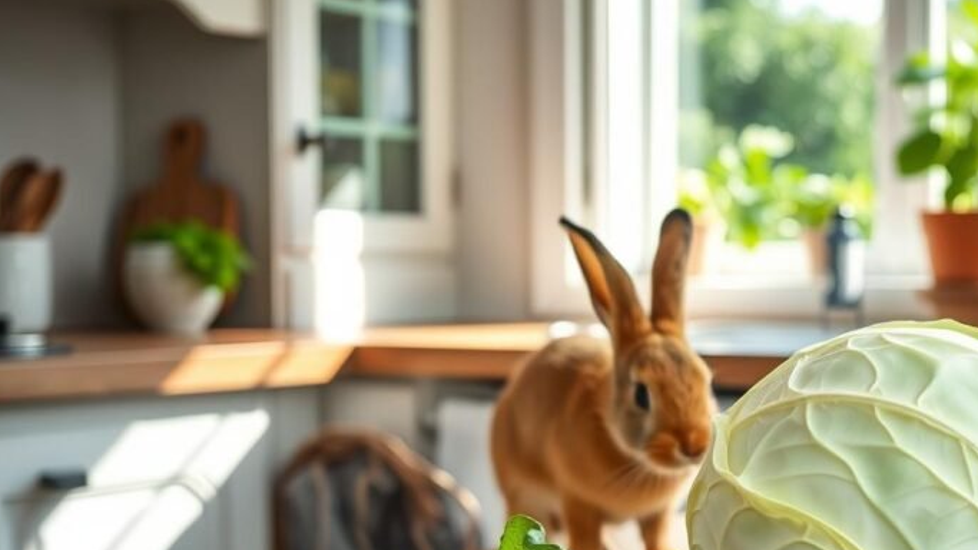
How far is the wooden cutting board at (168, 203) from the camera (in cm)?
295.1
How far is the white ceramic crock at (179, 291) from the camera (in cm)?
276.2
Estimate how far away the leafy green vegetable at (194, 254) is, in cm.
276.2
